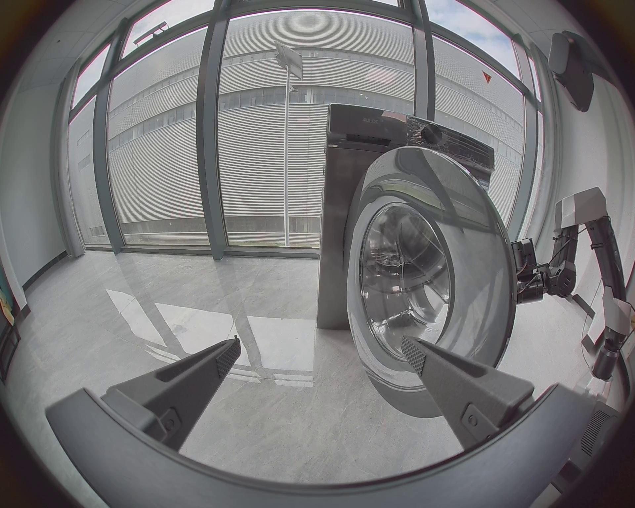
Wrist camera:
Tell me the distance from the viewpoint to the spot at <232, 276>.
109.2 centimetres, roughly.
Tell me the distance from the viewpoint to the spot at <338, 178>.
45.5 centimetres, roughly.
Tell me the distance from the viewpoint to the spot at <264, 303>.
89.4 centimetres, roughly.
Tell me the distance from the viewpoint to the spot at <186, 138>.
94.5 centimetres, roughly.
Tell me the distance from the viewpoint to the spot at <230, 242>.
138.7 centimetres, roughly.
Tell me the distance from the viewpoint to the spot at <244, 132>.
100.2 centimetres, roughly.
